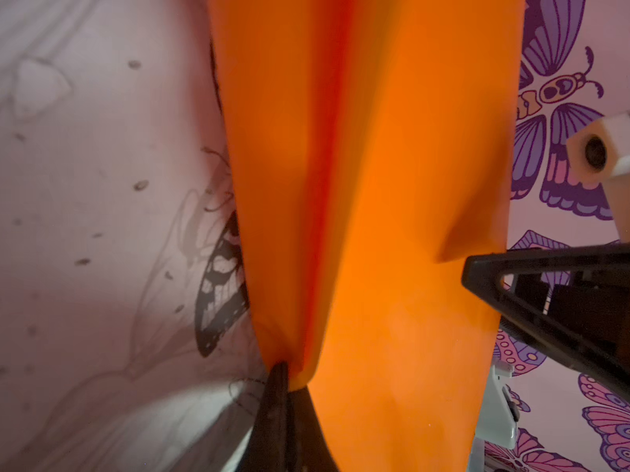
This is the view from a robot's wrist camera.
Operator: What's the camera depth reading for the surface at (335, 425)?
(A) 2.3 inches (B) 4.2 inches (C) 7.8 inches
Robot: B
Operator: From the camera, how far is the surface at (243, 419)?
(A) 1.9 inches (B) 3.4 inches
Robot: B
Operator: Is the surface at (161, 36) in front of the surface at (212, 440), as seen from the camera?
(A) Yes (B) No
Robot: A
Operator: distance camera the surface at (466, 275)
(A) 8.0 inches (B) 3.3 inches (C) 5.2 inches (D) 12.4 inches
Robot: C
